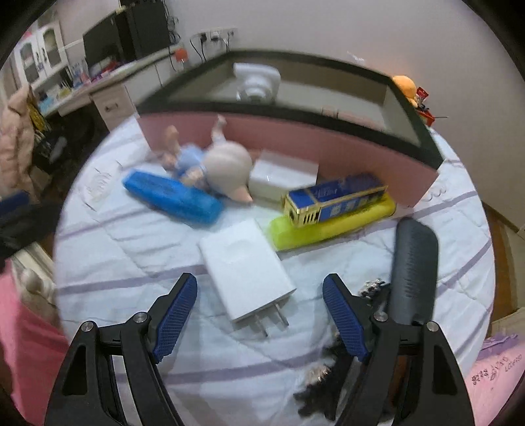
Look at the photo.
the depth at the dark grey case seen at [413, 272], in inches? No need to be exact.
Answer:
4 in
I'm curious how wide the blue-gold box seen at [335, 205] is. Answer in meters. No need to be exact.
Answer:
0.02 m
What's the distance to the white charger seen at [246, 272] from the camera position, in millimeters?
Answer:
104 mm
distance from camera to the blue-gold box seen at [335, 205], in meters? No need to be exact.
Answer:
0.12 m
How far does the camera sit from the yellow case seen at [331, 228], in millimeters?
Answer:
127 mm
